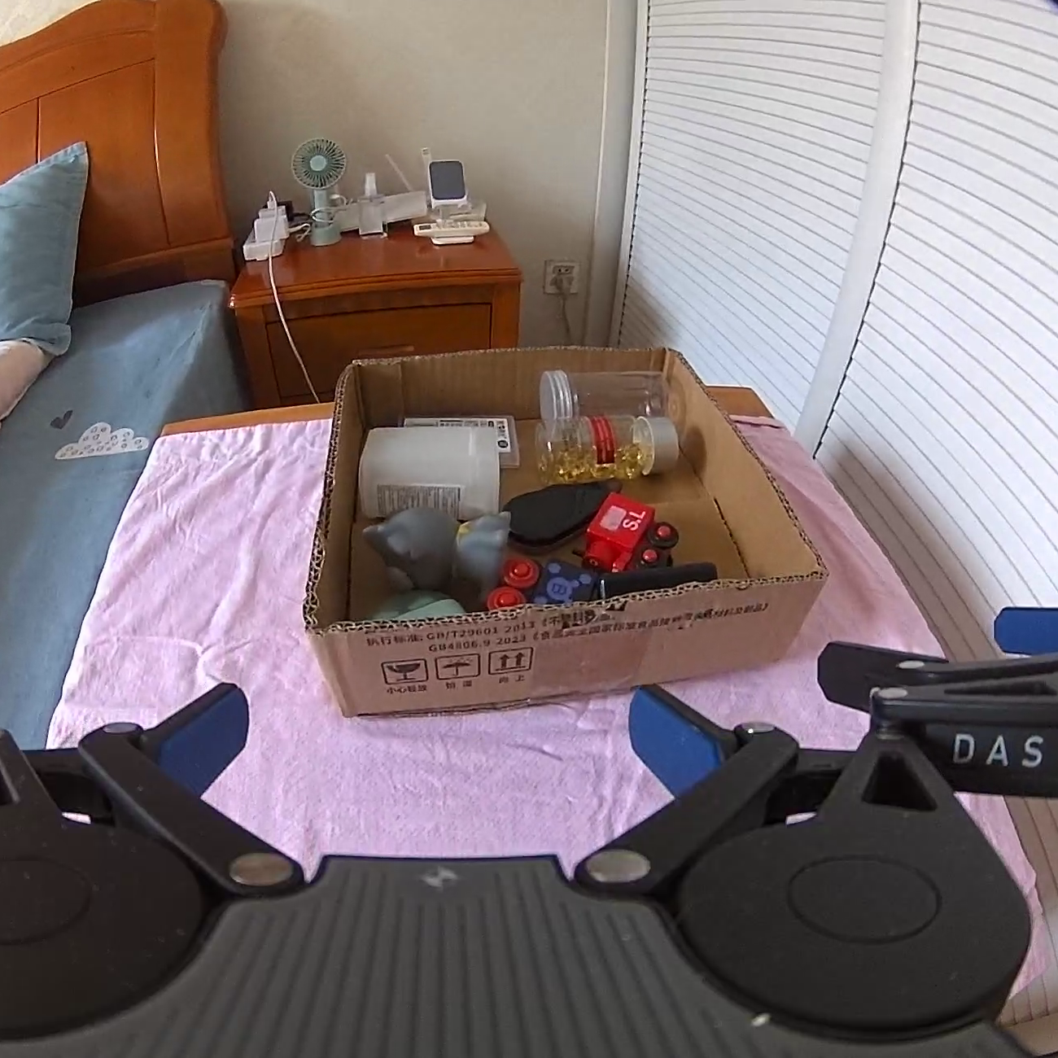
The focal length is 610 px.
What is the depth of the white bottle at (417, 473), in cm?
35.0
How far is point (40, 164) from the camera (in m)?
0.769
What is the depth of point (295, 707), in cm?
30.6
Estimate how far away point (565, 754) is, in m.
0.284
